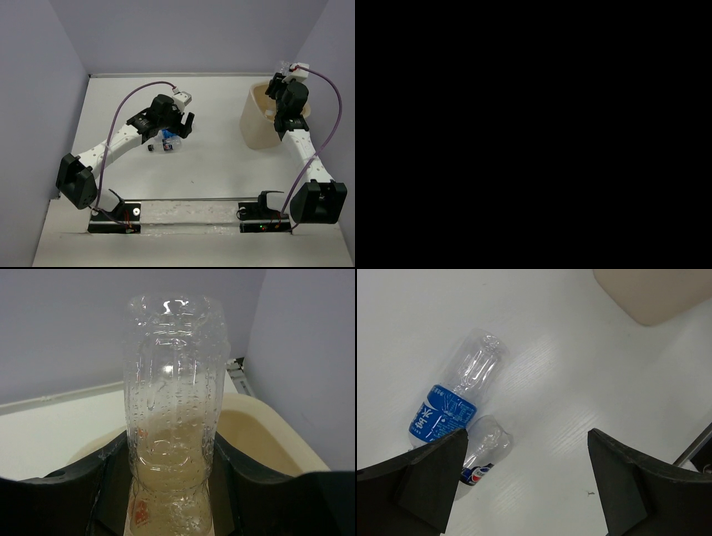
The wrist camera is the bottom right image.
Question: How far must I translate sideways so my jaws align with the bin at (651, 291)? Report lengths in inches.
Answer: 7.3 to the right

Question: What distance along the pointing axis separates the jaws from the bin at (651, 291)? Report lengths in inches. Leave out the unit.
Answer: 10.4

